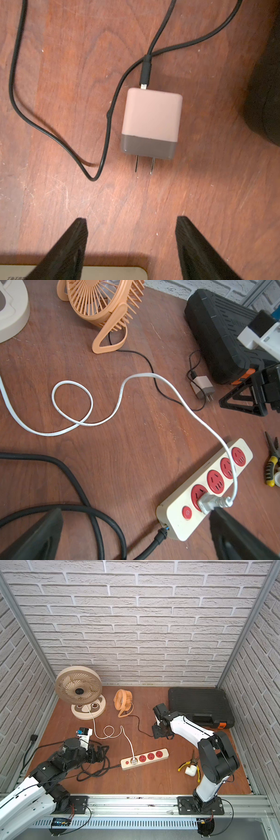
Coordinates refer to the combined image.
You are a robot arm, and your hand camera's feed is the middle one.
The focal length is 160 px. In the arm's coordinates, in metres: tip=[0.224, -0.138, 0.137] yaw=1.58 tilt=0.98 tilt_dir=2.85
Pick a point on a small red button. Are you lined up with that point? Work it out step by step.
Small red button: pixel (186, 513)
Spot straight below the gripper: (96, 507)
Gap right in the image ≈ 0.121 m
Gap up in the image ≈ -0.007 m
Image right, in the arm's axes = (cos(yaw), sin(yaw)) = (cos(1.58), sin(1.58)) = (-0.009, 1.000)
Image up, in the arm's axes = (-sin(yaw), cos(yaw)) = (-1.000, -0.009)
Move = gap right · image right + gap up · image up = 0.121 · (-0.009, 1.000) + (-0.007) · (-1.000, -0.009) = (0.006, 0.121) m
Goal = tip + move = (0.224, -0.138) + (0.006, 0.121) = (0.230, -0.017) m
Distance to move = √(0.006² + 0.121²) = 0.121 m
Lined up (within 0.02 m)? 0.121 ≥ 0.02, so no
